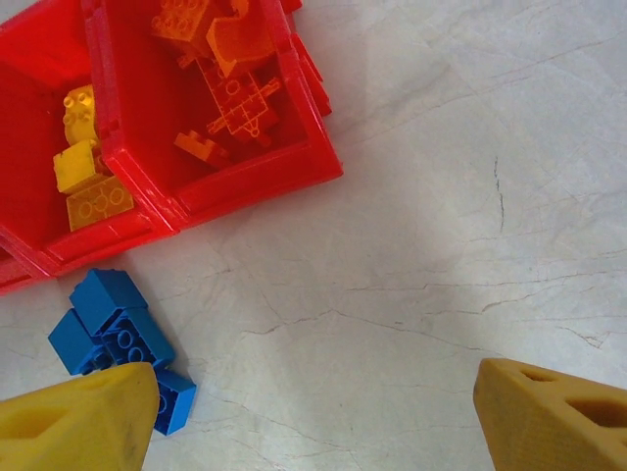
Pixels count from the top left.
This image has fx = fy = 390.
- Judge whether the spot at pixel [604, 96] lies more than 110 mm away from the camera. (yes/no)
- yes
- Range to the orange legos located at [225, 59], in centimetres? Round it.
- The camera is 25 cm from the orange legos located at [225, 59].
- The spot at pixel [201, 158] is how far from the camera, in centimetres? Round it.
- 26 cm from the camera.
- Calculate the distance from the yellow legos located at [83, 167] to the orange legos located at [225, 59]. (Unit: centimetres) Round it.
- Just about 14 cm.
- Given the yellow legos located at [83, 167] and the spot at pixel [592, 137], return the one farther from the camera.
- It's the yellow legos located at [83, 167].
